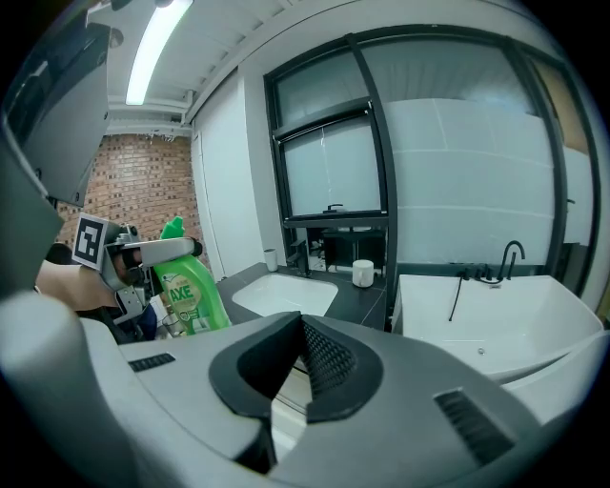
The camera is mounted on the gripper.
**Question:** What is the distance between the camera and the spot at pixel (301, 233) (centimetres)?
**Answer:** 145.6 cm

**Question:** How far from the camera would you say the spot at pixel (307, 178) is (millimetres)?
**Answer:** 1182 mm

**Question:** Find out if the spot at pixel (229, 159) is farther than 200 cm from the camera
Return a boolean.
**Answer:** false

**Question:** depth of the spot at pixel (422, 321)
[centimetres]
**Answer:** 48.1 cm

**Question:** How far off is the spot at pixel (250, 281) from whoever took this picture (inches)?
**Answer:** 28.7 in

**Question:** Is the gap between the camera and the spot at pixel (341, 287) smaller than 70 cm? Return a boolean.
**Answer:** true

